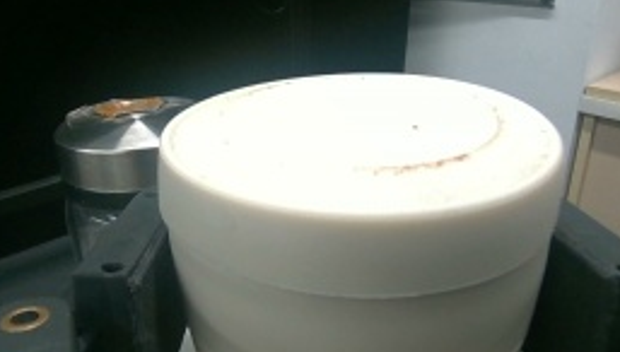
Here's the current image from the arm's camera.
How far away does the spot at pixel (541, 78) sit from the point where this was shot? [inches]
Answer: Approximately 50.3 inches.
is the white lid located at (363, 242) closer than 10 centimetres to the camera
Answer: Yes.
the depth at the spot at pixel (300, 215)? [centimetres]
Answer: Approximately 6.0 centimetres.
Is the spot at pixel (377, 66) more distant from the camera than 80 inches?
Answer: No.
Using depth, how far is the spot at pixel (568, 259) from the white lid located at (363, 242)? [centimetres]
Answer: Approximately 4.0 centimetres.
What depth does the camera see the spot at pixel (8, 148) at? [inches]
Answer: Approximately 43.9 inches.
